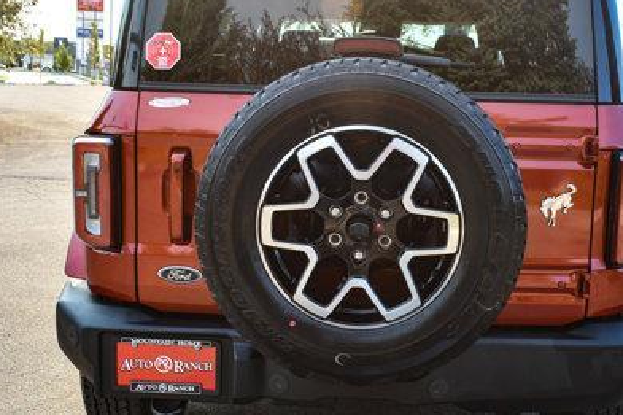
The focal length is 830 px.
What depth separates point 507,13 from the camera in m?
2.74

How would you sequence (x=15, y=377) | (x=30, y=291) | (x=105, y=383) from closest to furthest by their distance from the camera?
(x=105, y=383), (x=15, y=377), (x=30, y=291)

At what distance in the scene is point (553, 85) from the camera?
8.87ft

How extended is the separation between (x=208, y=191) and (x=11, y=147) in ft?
48.1

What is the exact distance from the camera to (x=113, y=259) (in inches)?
112

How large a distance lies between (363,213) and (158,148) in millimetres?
774

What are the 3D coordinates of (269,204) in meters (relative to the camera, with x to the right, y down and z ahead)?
(-0.12, -0.01, 2.43)

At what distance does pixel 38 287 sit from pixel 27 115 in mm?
18230

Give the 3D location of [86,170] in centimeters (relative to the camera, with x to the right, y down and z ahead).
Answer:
(-75, -12, 283)

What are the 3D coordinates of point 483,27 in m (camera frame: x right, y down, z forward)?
(0.58, -0.61, 2.75)

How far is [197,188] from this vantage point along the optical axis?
253 cm

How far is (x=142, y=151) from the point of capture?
2.78m

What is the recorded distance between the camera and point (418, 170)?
235cm

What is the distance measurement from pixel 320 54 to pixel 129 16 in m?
0.66

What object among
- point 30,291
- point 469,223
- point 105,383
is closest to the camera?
point 469,223

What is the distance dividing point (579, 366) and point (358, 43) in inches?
49.4

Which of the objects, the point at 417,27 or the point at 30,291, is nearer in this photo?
the point at 417,27

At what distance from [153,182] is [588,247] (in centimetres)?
146

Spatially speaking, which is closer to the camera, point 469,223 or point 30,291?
point 469,223

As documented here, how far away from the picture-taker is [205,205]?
7.88 ft

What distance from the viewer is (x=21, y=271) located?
636cm

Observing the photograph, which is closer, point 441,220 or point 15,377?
point 441,220

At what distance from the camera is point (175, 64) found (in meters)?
2.82
